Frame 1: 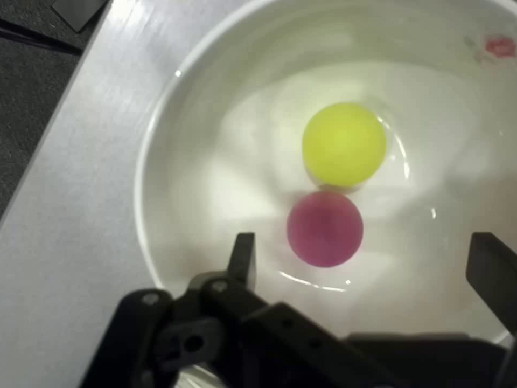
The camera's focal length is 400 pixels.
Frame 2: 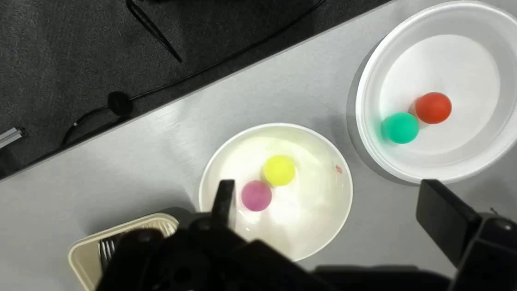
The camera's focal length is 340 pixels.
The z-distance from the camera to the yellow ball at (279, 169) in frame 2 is 0.411 meters.
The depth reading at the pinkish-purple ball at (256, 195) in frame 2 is 0.428 meters.
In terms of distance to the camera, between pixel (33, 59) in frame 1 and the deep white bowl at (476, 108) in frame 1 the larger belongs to pixel (33, 59) in frame 1.
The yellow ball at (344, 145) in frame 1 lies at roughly 0.171 meters from the camera.
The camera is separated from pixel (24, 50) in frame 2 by 1.154 meters.
